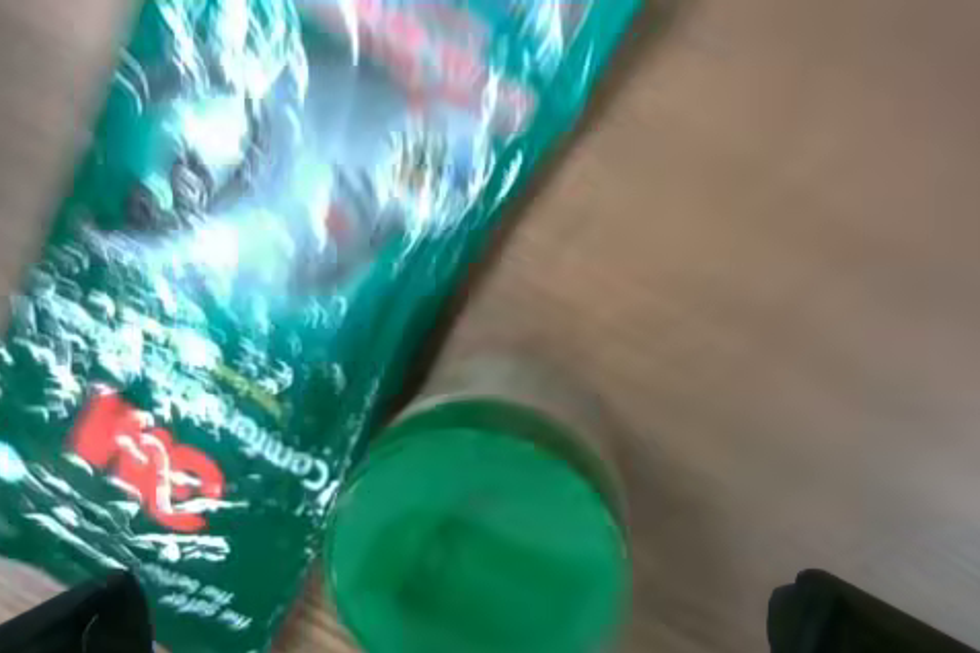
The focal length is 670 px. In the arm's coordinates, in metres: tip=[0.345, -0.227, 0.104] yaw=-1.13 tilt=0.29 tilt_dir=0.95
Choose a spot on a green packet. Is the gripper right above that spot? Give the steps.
Green packet: pixel (329, 130)
Spot straight below the gripper: (494, 502)
Error right in the image: about -0.057 m
Error up in the image: about 0.081 m
Image right, in the arm's axes = (cos(yaw), sin(yaw)) = (cos(-1.13), sin(-1.13)) = (0.427, -0.904)
Image up, in the arm's axes = (-sin(yaw), cos(yaw)) = (0.904, 0.427)
Move = error right * image right + error up * image up = -0.057 * (0.427, -0.904) + 0.081 * (0.904, 0.427) = (0.049, 0.086) m
Goal = tip + move = (0.345, -0.227) + (0.049, 0.086) = (0.394, -0.141) m
Length of the move = sqrt(0.049^2 + 0.086^2) = 0.099 m
Lined up (within 0.02 m)? 0.099 >= 0.02, so no
